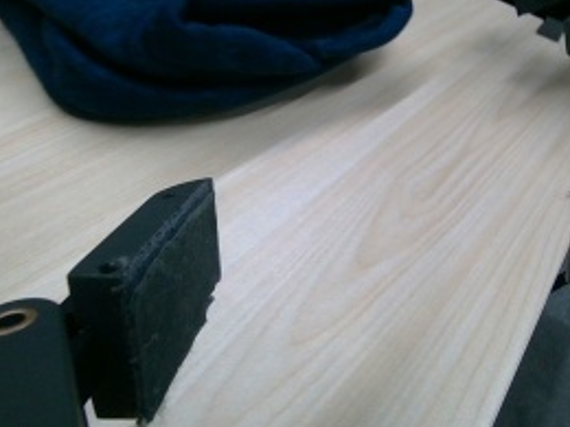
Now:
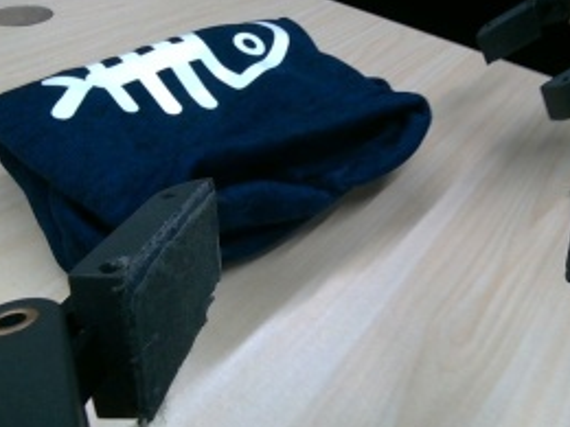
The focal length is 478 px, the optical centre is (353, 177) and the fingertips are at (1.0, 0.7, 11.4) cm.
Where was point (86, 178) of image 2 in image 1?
[81, 8]
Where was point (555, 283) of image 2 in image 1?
[512, 166]
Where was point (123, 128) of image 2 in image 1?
out of view
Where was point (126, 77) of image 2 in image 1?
out of view
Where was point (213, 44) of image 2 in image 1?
out of view
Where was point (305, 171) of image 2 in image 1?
[291, 36]
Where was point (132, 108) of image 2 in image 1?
out of view
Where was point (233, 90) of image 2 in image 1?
out of view
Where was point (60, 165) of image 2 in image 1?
out of view
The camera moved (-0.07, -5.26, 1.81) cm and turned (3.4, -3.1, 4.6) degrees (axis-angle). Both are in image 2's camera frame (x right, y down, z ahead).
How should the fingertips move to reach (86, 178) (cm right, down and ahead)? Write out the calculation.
Same point in image 1: (81, 8)
Lens distortion: small
Without the rotation = (81, 8) rotated by (-3.4, 3.1, -4.6) degrees = (108, 64)
Parallax in y = 64 - 178 = -114 px
Pixels from centre = 64 - 177 = -113 px
Depth = (focal length * move down - pixels from centre * move ahead) / parallax = (478 * (-5.26) - (-113) * 1.81) / (-114) = (-2514.28 - (-204.53)) / (-114) = -2309.75 / (-114) = 20.3 cm
Right of the camera = (x - centre x) * depth / focal length = (86 - 353) * 20.3 / 478 = -11.3 cm
Down from the camera = (y - centre y) * depth / focal length = (178 - 177) * 20.3 / 478 = 0.0 cm
From the fingertips = (right, down, depth) - fingertips = (-11.3, 0.0, 20.3) - (1.0, 0.7, 11.4) = (-12.3, -0.7, 8.9) cm
Between the fingers? no
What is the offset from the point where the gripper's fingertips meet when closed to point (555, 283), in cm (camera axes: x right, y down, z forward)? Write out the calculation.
Same point in image 1: (512, 166)
Lens distortion: small
Without the rotation = (512, 166) rotated by (-3.4, 3.1, -4.6) degrees = (541, 180)
Parallax in y = 180 - 283 = -103 px
Pixels from centre = 180 - 177 = 3 px
Depth = (focal length * move down - pixels from centre * move ahead) / parallax = (478 * (-5.26) - 3 * 1.81) / (-103) = (-2514.28 - 5.43) / (-103) = -2519.71 / (-103) = 24.5 cm
Right of the camera ≈ 10.5 cm
Down from the camera ≈ 5.5 cm
From the fingertips = (right, down, depth) - fingertips = (10.5, 5.5, 24.5) - (1.0, 0.7, 11.4) = (9.5, 4.8, 13.1) cm
Between the fingers? no
